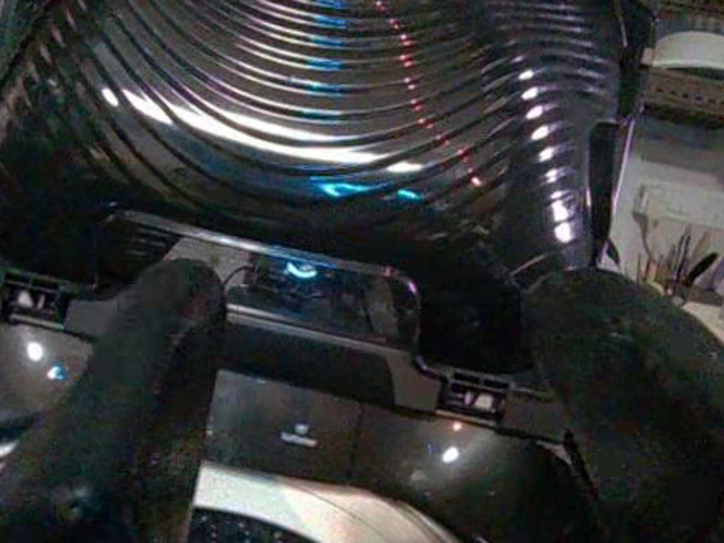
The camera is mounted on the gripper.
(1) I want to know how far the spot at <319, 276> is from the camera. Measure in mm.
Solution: Approx. 412 mm.
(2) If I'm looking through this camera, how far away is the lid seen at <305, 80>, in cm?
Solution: Approx. 38.3 cm.
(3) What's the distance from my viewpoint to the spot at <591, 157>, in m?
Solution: Approx. 0.403 m.
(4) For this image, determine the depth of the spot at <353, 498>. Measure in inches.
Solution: Approx. 17.6 in.
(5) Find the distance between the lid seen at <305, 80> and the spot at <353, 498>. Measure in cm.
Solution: Approx. 29.5 cm.
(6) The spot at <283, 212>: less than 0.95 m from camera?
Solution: Yes.
